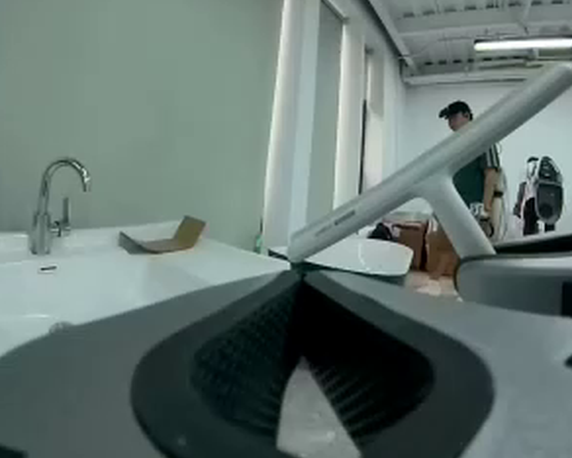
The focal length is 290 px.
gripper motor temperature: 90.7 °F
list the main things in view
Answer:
sink, faucet, squeegee-like tool, brown folded piece, people, boxes, gripper
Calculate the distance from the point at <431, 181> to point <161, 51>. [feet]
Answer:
4.2 feet
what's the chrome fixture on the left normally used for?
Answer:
running water into the sink
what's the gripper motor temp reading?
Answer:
90.7 °F
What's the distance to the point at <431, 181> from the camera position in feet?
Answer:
0.6 feet
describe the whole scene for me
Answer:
The gripper's dark fingers fill the foreground, with a long pale T-shaped tool that looks like a squeegee just beyond them. A white sink with a chrome faucet sits against a greenish wall on the left, with a folded brown piece on its counter. In the background on the right, a person in a dark cap stands near brown boxes, and someone else is farther back.
